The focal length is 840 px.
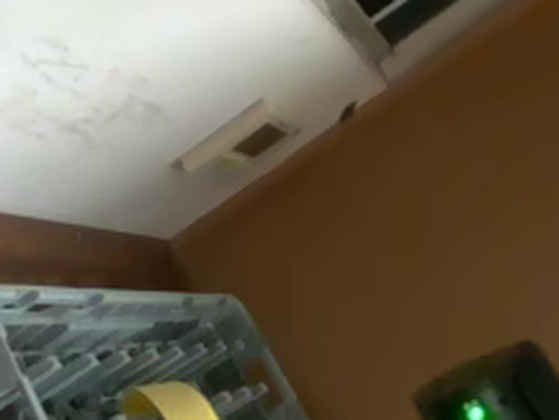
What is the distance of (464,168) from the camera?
1.079 metres

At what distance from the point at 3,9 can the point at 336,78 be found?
50.7 centimetres

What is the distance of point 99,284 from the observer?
92.9 centimetres

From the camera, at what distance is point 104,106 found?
750mm

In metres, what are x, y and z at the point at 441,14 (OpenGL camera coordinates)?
(0.198, 0.247, -1.129)

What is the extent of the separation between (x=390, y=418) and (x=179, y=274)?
0.337 meters

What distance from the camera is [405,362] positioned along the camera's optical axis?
105.5 centimetres

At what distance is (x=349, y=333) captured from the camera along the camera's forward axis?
3.567 feet

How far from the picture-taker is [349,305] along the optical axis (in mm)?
1094

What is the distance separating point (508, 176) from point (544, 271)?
0.120 meters

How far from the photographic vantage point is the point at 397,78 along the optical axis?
1130 mm

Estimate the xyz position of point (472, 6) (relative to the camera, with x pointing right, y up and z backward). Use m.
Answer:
(0.233, 0.252, -1.117)

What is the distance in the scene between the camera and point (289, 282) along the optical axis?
1.128 m

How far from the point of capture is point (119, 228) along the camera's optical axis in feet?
3.446

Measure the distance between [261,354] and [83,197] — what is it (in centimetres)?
26.9

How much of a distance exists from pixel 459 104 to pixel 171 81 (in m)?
0.446

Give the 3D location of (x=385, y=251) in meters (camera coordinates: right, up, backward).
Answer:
(0.126, -0.053, -1.093)
